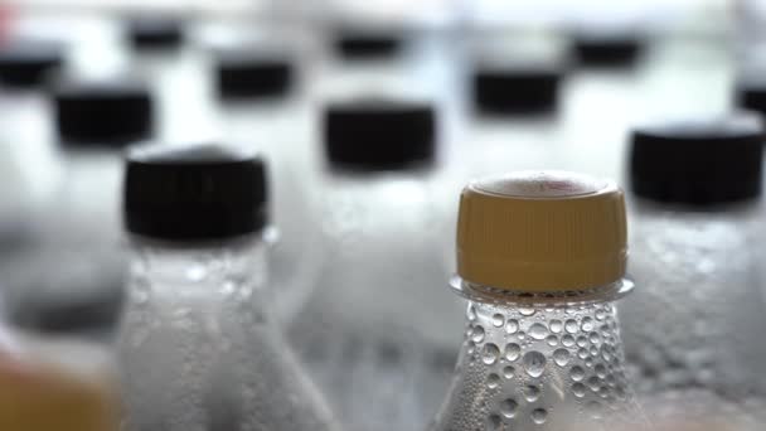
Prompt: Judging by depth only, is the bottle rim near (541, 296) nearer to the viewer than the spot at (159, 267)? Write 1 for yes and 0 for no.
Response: 1

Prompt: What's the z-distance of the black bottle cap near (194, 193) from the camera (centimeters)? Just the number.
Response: 35.6

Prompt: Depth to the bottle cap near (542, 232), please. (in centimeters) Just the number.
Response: 31.2

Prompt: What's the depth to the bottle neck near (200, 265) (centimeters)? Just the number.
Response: 38.2

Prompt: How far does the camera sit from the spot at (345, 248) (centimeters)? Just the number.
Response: 45.2

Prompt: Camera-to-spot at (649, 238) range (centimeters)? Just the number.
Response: 40.6

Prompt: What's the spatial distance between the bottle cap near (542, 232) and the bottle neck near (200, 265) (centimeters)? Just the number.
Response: 9.8

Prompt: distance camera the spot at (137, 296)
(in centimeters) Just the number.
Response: 39.0

